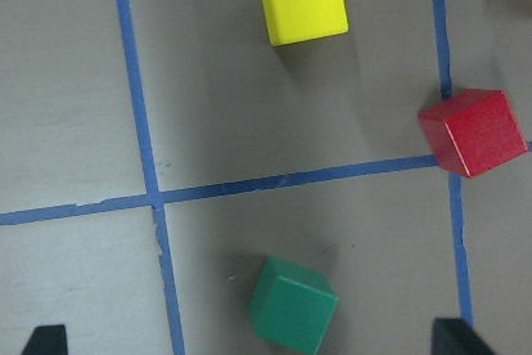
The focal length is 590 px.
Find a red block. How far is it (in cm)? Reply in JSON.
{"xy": [470, 130], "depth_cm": 44.6}
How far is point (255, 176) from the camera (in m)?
0.494
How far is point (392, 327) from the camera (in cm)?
50.8
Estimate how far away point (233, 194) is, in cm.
49.5
